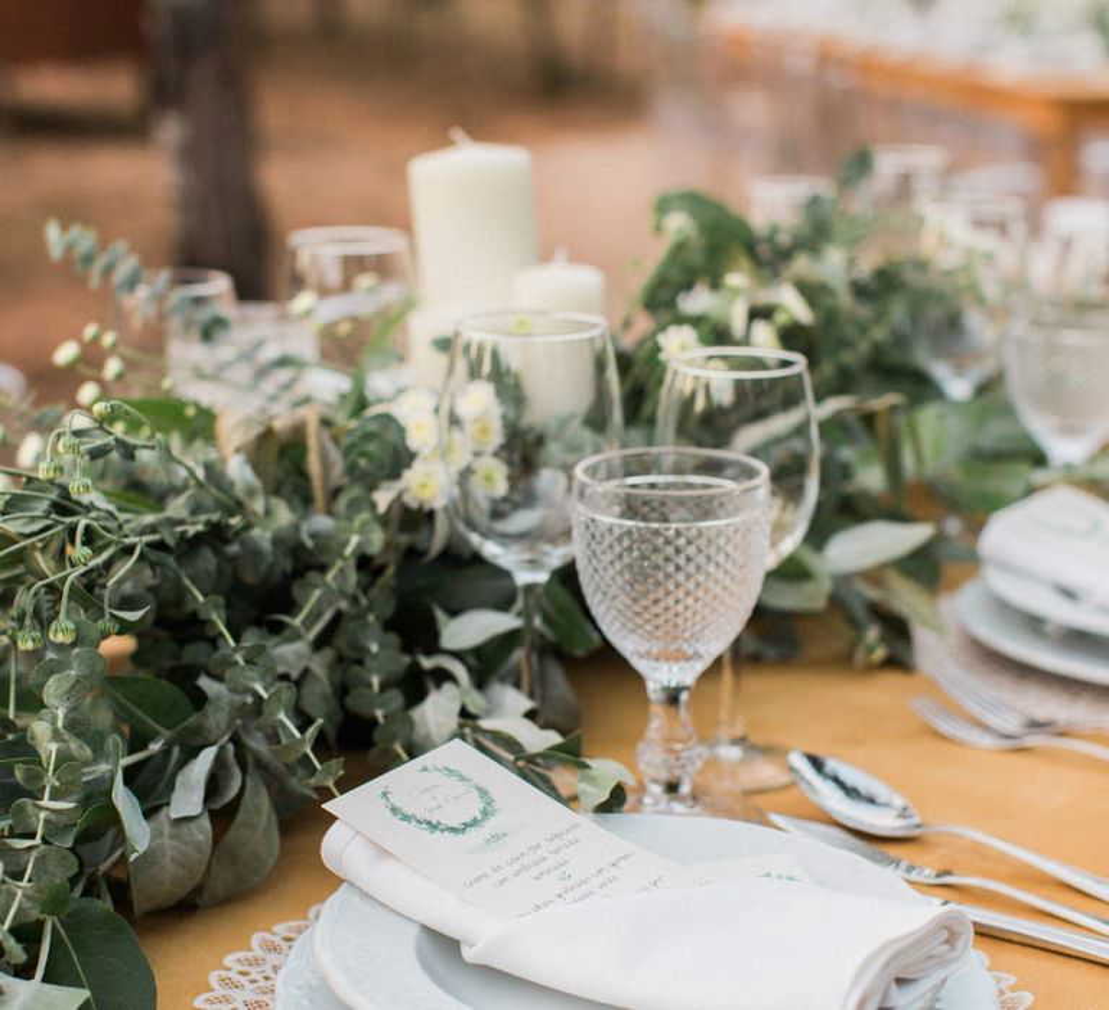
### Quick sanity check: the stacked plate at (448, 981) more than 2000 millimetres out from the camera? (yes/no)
No.

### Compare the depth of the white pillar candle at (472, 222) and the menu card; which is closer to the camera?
The nearer one is the menu card.

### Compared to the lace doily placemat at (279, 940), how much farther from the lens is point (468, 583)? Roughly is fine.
Roughly 209 millimetres farther from the camera.

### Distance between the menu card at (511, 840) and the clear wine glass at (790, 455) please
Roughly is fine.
275 millimetres

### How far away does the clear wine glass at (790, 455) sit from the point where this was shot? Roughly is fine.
The depth is 1067 millimetres.

